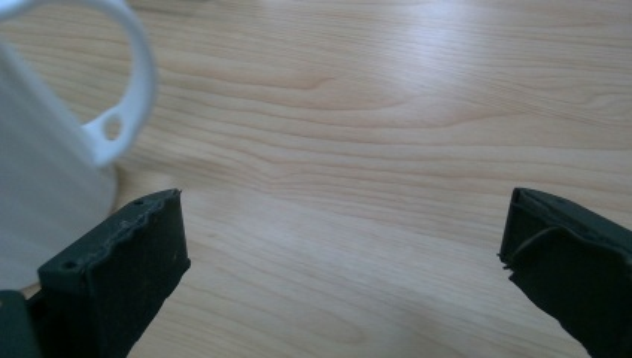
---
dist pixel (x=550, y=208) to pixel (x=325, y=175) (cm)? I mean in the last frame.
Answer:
10.1 centimeters.
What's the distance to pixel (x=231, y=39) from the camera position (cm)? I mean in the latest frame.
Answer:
21.9 centimeters.
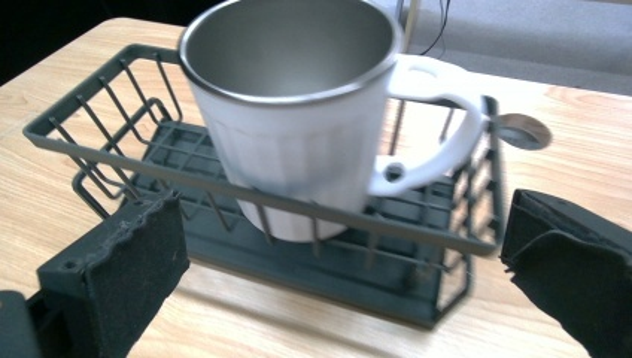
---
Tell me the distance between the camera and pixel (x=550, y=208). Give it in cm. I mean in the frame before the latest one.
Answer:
7.2 centimeters.
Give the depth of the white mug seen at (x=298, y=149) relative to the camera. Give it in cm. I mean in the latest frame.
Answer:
11.6 centimeters.
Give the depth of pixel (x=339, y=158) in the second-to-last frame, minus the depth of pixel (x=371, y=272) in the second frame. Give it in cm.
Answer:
-3.4 centimeters.
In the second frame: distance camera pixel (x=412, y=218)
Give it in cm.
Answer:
20.7 centimeters.
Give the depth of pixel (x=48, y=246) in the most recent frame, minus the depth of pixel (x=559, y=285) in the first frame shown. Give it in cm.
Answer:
17.2 centimeters.
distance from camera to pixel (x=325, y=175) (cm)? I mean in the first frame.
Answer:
16.0 centimeters.
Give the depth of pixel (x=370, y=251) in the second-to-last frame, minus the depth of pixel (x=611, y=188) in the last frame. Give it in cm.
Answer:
-11.7 centimeters.
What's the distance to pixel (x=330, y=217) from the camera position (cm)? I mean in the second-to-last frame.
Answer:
14.9 centimeters.
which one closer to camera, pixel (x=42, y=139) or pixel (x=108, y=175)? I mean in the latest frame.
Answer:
Pixel (x=42, y=139).
